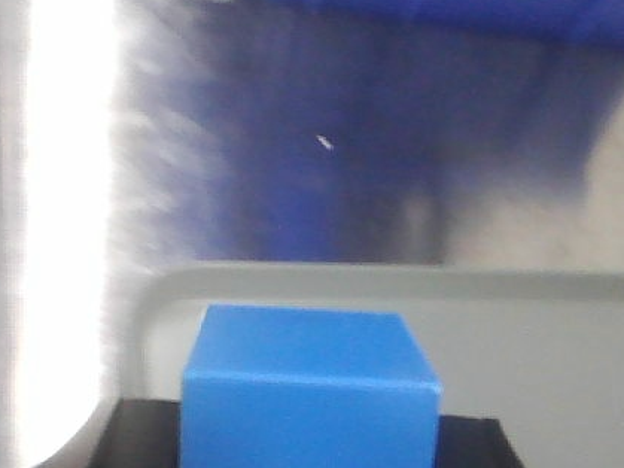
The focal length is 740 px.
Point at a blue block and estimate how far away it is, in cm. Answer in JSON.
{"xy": [310, 418], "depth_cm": 9.6}
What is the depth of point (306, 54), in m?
0.44
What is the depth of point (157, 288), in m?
0.30
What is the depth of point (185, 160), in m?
0.37
